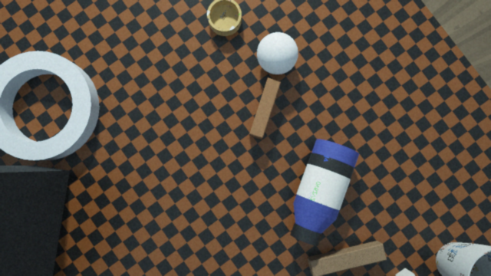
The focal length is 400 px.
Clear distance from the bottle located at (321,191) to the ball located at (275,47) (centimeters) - 8 cm
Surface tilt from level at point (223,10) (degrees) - 0°
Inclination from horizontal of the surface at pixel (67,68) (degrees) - 0°
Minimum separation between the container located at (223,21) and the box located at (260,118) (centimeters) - 7 cm
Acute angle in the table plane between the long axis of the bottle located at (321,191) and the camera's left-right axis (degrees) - 69°
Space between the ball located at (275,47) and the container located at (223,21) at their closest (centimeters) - 3 cm
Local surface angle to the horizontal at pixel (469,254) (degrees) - 86°
